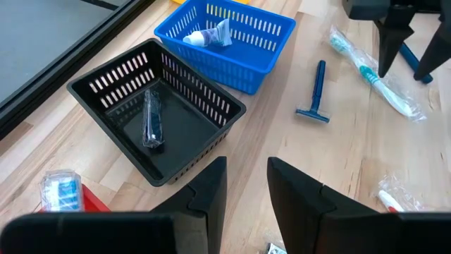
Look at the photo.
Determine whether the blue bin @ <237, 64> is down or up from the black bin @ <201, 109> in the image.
up
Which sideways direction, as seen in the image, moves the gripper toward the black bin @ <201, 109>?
left
